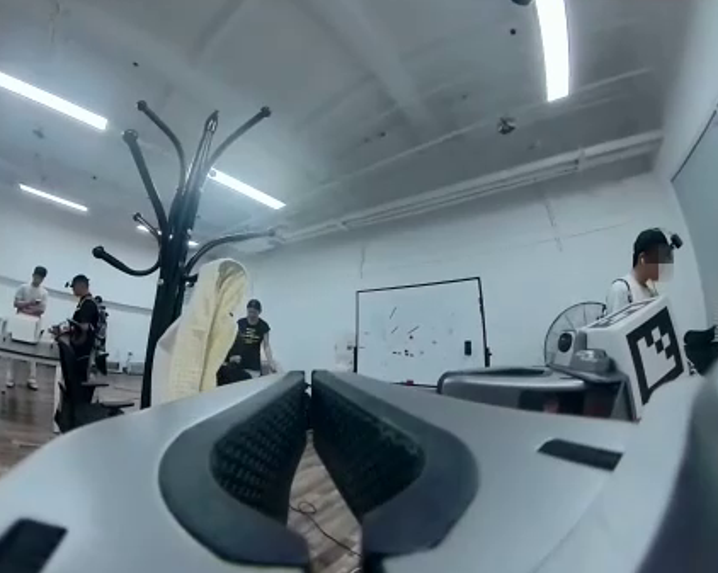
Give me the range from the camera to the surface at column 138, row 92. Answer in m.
approximately 1.631 meters
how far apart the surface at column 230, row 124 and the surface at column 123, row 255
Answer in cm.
approximately 374.4 centimeters
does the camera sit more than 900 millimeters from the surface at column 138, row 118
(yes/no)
yes
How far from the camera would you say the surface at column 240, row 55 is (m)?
approximately 1.663 meters
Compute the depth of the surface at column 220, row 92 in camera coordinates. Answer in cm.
approximately 199.6 centimeters
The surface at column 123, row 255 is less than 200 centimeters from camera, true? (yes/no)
no
